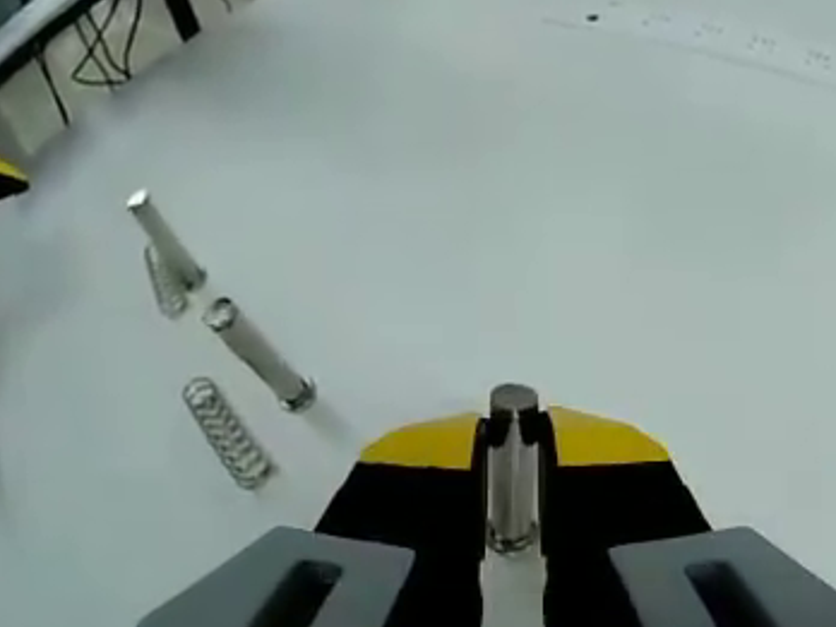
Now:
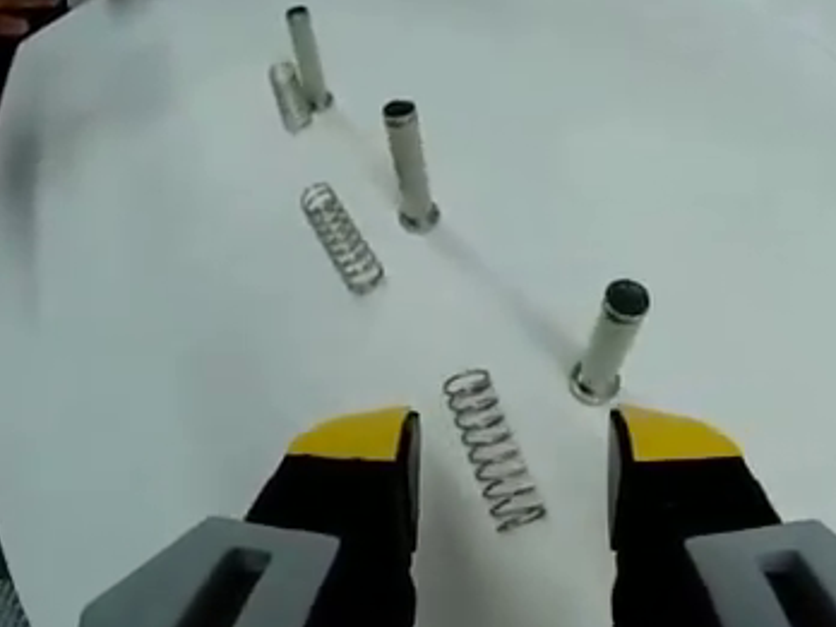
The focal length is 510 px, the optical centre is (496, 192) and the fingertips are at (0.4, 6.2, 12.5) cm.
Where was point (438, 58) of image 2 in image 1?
[323, 183]
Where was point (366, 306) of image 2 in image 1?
[261, 497]
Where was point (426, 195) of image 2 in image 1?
[292, 377]
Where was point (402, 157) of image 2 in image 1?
[247, 353]
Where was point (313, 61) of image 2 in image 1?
[171, 243]
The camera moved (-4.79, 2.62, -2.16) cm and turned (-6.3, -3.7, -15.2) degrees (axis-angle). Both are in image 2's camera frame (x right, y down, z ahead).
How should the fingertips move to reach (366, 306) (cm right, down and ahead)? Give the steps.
In image 1: (261, 497)
Lens distortion: too large to triangulate
Estimated depth: about 17.7 cm
Right of the camera: about -4.7 cm
Down from the camera: about 4.1 cm
From the fingertips = (right, down, depth) - fingertips = (-4.7, 4.1, 17.7) - (0.4, 6.2, 12.5) = (-5.1, -2.1, 5.2) cm
Between the fingers? no
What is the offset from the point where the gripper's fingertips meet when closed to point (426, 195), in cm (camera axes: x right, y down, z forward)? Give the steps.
In image 1: (292, 377)
Lens distortion: too large to triangulate
Estimated depth: about 19.5 cm
Right of the camera = (x - centre x) * depth / focal length = (426 - 496) * 19.5 / 510 = -2.7 cm
Down from the camera = (y - centre y) * depth / focal length = (195 - 192) * 19.5 / 510 = 0.1 cm
From the fingertips = (right, down, depth) - fingertips = (-2.7, 0.1, 19.5) - (0.4, 6.2, 12.5) = (-3.1, -6.1, 7.0) cm
Between the fingers? no
